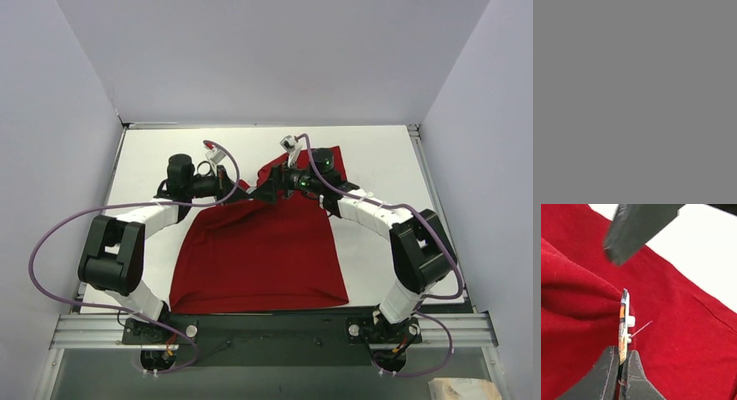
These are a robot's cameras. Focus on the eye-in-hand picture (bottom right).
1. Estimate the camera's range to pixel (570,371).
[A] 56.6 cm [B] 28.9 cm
[B] 28.9 cm
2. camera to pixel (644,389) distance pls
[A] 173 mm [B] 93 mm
[B] 93 mm
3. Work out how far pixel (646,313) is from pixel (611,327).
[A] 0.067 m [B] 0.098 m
[A] 0.067 m
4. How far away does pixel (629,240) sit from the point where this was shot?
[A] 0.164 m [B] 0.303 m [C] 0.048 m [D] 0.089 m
[A] 0.164 m
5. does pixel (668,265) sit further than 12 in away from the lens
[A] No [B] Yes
[B] Yes
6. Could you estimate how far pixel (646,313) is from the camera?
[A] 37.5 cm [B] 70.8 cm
[A] 37.5 cm
